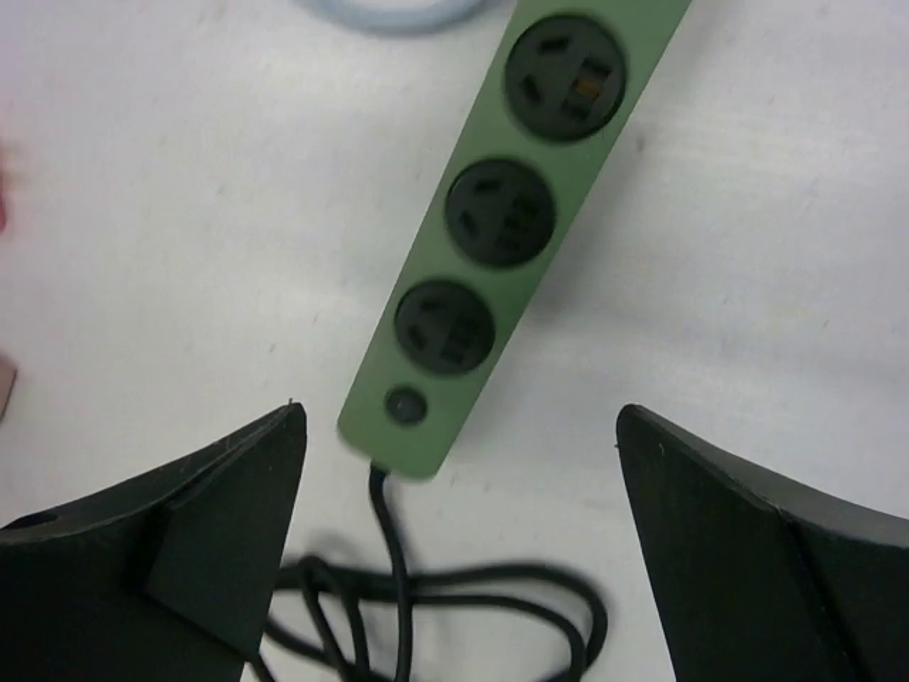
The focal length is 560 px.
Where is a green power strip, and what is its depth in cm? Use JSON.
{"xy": [573, 67], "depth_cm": 15.8}
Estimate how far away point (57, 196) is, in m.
0.249
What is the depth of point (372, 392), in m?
0.211
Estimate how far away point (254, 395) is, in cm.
26.0
